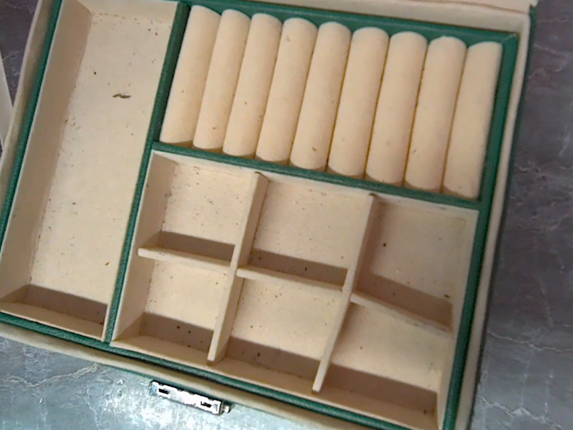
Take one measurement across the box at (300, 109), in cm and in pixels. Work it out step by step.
True size ~ 22.7 cm
Edge pixels: (26, 49), (510, 155)
Size in pixels = sqrt((510 - 26)**2 + (155 - 49)**2) = 495 px
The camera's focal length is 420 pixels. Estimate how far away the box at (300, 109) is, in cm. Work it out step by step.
Depth = focal length * true size / size in pixels = 420 * 22.7 / 495 = 19.3 cm
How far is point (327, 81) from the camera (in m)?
0.19
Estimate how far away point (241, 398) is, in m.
0.17
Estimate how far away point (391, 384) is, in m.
0.18
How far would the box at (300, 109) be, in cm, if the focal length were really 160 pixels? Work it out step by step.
Depth = focal length * true size / size in pixels = 160 * 22.7 / 495 = 7.3 cm
